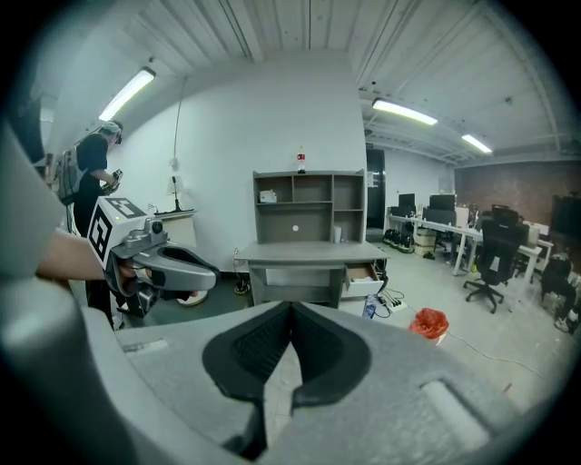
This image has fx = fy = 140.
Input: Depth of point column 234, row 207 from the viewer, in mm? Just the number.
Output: 1215
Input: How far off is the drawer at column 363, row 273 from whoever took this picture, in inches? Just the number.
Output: 33.3
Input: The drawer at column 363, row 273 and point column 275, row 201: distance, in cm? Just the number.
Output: 86.3
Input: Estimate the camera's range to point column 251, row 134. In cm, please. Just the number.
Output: 107.1
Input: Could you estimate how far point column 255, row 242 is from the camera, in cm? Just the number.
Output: 120.1
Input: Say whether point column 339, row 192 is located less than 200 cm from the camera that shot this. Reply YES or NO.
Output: YES.
